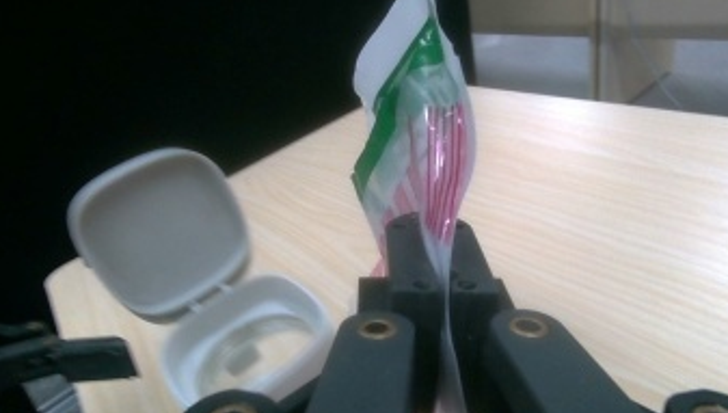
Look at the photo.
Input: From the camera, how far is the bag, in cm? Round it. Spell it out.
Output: Eleven centimetres.
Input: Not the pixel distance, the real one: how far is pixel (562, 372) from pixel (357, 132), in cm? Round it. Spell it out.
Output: Sixty-one centimetres.
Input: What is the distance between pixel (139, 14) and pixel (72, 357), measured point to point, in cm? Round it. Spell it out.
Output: Eighty-five centimetres.
